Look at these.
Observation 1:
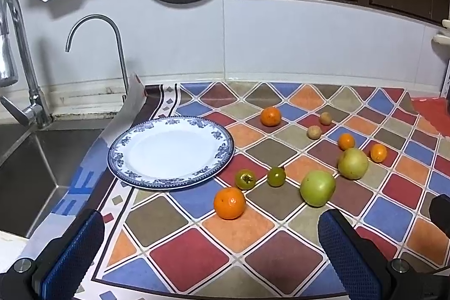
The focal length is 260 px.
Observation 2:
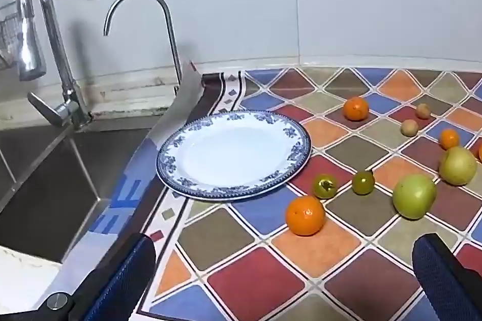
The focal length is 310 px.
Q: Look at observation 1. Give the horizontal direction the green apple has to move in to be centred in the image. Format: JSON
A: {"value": "left"}
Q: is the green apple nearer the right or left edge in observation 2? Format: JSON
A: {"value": "right"}
